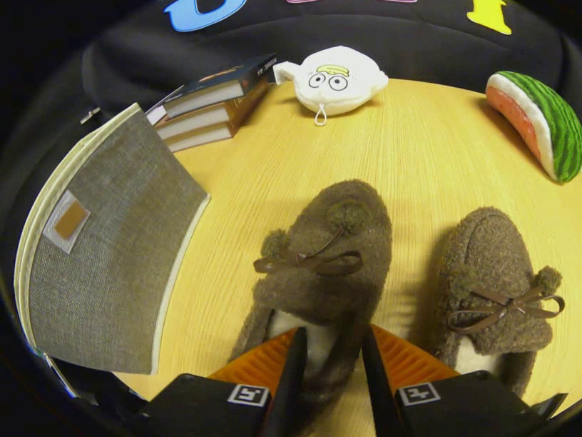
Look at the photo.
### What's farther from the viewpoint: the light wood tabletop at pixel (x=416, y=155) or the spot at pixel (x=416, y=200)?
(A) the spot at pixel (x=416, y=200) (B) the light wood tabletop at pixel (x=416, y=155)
B

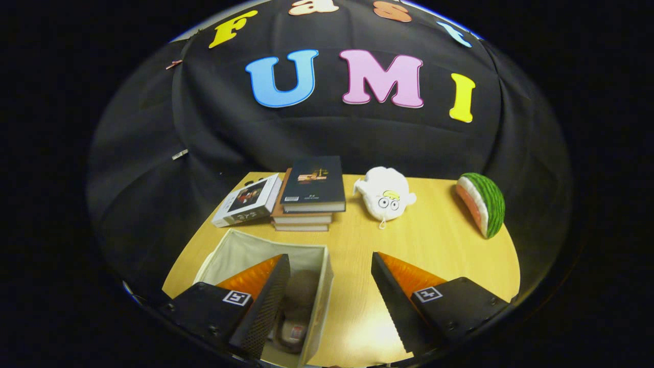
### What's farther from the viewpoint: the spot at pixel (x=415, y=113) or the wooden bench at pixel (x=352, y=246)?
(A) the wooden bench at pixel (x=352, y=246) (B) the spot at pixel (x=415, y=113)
B

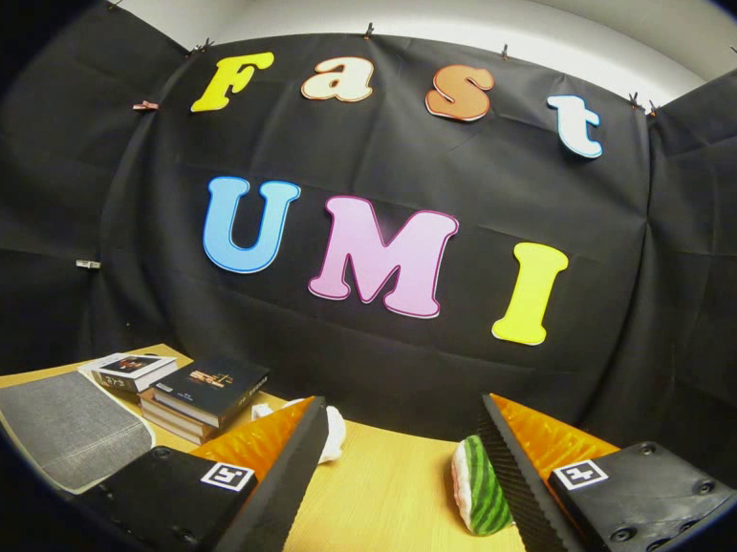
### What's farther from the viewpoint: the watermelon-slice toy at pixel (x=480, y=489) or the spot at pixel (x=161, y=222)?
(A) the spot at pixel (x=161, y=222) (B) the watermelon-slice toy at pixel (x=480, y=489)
A

